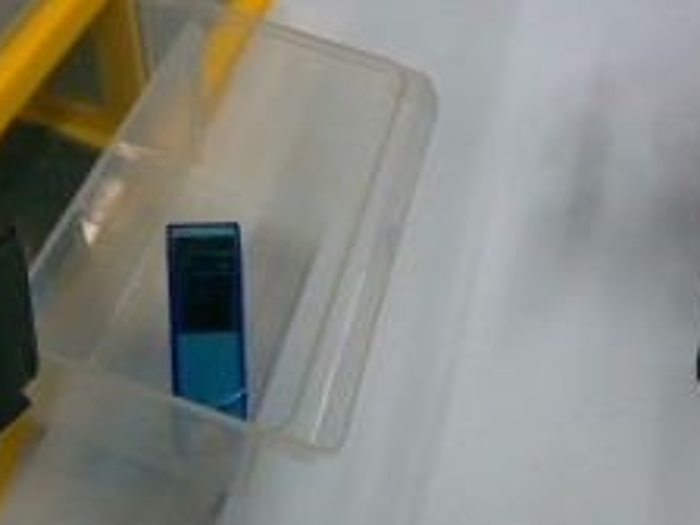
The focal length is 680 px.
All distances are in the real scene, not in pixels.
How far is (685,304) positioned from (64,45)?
26.4 centimetres

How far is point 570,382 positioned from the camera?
0.274m

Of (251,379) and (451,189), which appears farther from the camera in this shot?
(451,189)

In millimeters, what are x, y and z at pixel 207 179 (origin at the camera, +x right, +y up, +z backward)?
(-60, 35, -280)

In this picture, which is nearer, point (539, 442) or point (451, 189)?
point (539, 442)

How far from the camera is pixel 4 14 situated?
0.154 meters

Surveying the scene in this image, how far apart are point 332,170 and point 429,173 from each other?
0.262 feet

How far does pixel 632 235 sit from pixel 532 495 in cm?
13.1

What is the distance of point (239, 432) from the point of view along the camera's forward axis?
0.144 meters

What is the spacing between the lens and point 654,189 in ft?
1.086

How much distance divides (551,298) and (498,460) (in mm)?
75

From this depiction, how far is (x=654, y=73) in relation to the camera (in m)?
0.373

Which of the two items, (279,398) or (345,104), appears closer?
(345,104)

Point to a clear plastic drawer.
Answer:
(376, 254)

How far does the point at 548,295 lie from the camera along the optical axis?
0.959 feet

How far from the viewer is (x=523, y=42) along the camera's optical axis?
37.1 cm

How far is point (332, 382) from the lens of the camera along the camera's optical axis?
0.150m

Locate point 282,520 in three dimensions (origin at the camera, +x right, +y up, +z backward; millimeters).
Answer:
(-23, -86, -231)

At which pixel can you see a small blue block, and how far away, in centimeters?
(204,317), 19.5 centimeters
